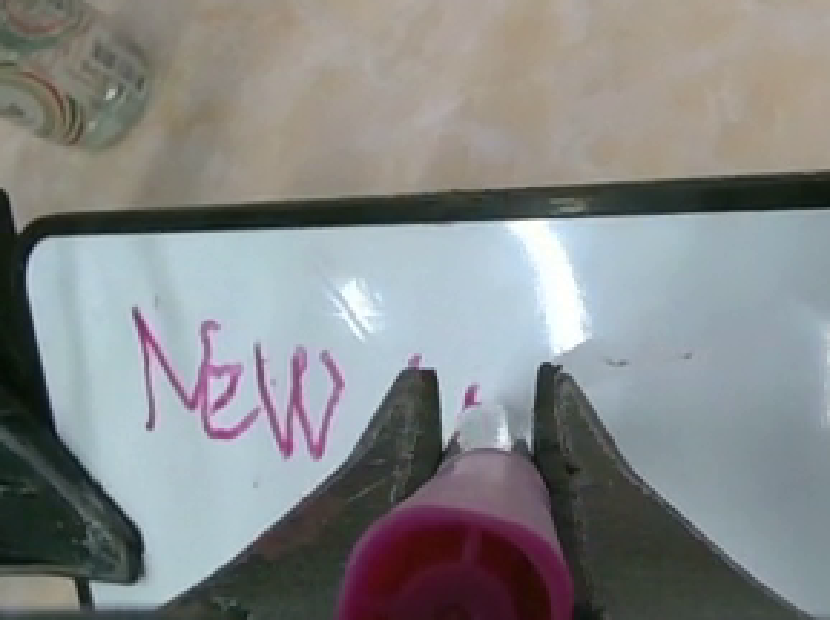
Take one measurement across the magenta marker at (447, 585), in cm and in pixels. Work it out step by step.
Physical size ≈ 1.5 cm
Opposite edges: (343, 585), (570, 585)
Apparent size = 570 - 343 = 227 px
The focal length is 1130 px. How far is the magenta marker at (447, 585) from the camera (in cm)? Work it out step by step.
Distance = focal length · physical size / apparent size = 1130 · 1.5 / 227 = 7.5 cm
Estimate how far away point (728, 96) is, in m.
0.370
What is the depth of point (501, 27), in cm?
43.8
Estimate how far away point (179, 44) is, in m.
0.547
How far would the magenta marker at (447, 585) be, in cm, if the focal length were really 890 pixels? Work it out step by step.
Distance = focal length · physical size / apparent size = 890 · 1.5 / 227 = 5.9 cm
